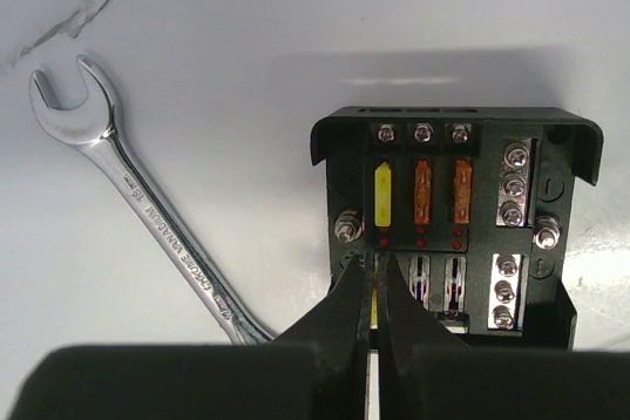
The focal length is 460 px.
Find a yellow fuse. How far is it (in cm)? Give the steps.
Location: (381, 219)
Edges: (383, 162), (383, 227)
Size in pixels = 227 - 162 = 65 px
Real size ≈ 2.2 cm
Depth = focal length × real size / size in pixels = 460 × 2.2 / 65 = 15.6 cm
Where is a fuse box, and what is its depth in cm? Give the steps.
Location: (458, 190)
Edges: (329, 225), (567, 227)
Size in pixels = √((567 - 329)² + (227 - 225)²) = 238 px
Real size ≈ 8.3 cm
Depth = focal length × real size / size in pixels = 460 × 8.3 / 238 = 16.0 cm
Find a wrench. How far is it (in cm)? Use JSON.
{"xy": [85, 127], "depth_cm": 18.1}
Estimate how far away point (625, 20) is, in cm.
15.3
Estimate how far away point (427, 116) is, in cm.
14.5
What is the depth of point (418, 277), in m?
0.163
